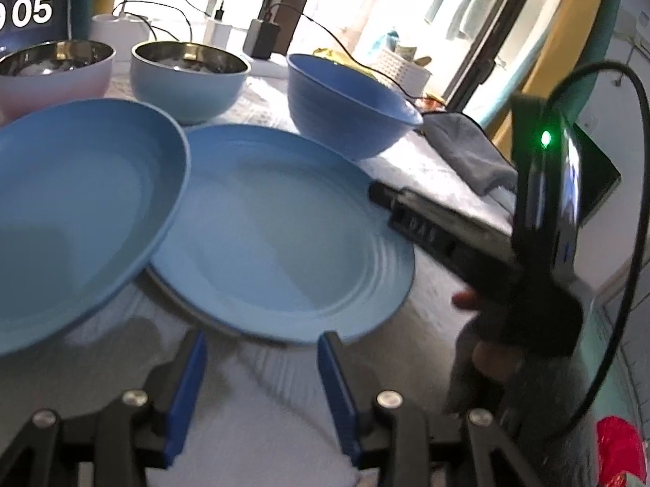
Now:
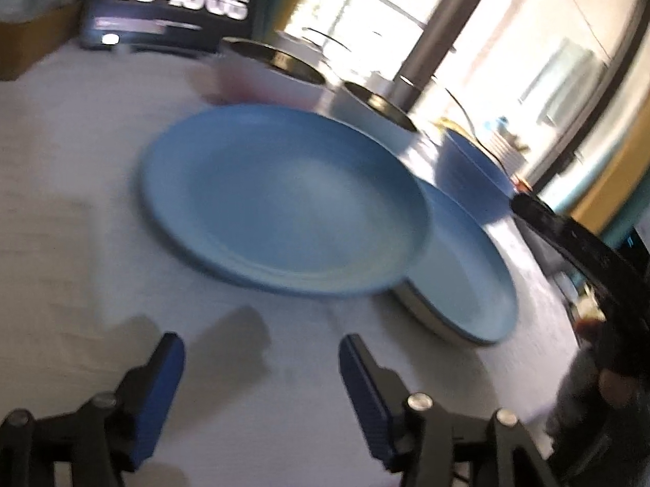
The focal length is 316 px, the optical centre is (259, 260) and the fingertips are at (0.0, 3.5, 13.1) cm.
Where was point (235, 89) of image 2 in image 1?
[10, 108]
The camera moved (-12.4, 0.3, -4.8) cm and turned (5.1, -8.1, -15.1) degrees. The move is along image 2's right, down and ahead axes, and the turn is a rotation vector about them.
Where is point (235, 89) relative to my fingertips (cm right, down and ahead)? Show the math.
Match in image 1: (10, 108)
Lens distortion: too large to triangulate
Estimated depth ≈ 26.2 cm
Right of the camera ≈ -2.1 cm
Down from the camera ≈ -15.9 cm
Offset = (right, down, depth) − fingertips = (-2.1, -15.9, 26.2) − (0.0, 3.5, 13.1) = (-2.1, -19.4, 13.1) cm
Between the fingers? no
